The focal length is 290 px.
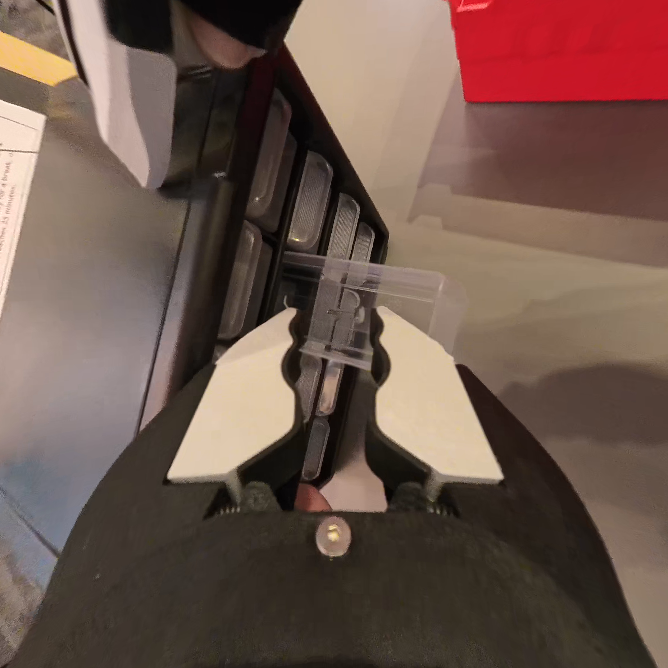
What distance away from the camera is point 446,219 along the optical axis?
11.14 inches

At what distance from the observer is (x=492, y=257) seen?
10.35 inches

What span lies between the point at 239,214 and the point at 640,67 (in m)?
0.301

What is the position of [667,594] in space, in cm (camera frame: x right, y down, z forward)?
(23.0, 18.0, 19.8)

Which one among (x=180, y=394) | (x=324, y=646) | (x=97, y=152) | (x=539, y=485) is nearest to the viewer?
(x=324, y=646)

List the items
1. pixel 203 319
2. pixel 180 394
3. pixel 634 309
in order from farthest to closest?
1. pixel 634 309
2. pixel 203 319
3. pixel 180 394

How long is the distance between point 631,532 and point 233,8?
0.360 m

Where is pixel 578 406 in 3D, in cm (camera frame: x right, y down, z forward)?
(19.4, 5.7, 22.8)

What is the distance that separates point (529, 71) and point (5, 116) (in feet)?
1.298

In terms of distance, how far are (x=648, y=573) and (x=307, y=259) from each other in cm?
32.1

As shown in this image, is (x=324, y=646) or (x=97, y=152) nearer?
(x=324, y=646)

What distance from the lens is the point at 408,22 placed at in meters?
0.317

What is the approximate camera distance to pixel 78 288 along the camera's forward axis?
0.141 metres

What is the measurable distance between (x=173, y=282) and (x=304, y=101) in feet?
0.352

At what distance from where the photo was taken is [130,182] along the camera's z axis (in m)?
0.131

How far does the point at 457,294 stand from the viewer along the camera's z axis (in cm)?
14.6

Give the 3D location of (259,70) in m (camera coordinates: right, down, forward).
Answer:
(-0.029, -0.101, 0.112)

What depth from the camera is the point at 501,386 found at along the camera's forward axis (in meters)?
0.251

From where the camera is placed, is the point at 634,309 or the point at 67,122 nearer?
the point at 67,122

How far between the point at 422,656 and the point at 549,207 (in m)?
0.313

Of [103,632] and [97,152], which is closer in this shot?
[103,632]

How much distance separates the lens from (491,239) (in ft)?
0.869

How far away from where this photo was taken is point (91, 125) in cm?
14.9
